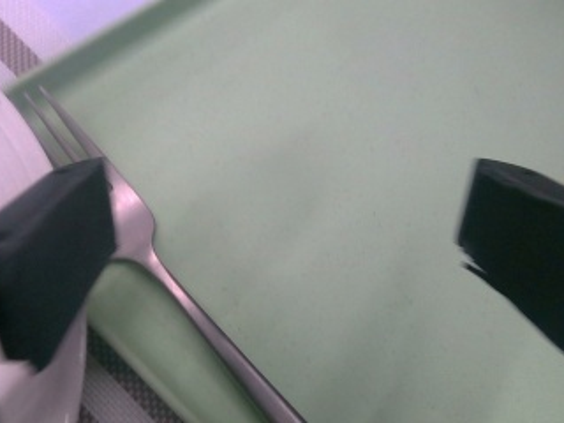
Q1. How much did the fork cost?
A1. The photo can't show what the fork cost.

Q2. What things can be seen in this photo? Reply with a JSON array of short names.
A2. ["metal fork", "green tray", "pale pinkish object with a curved edge", "grey woven surface", "dark gripper fingers"]

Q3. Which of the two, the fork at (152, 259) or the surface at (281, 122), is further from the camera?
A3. The surface at (281, 122)

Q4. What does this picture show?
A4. A metal fork lies across the edge of a pale green tray, next to a pale pinkish object with a curved edge, with two dark gripper fingers at the sides of the view.

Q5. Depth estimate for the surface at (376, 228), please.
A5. 0.163 m

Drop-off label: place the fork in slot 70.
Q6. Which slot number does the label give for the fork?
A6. The label gives slot 70.

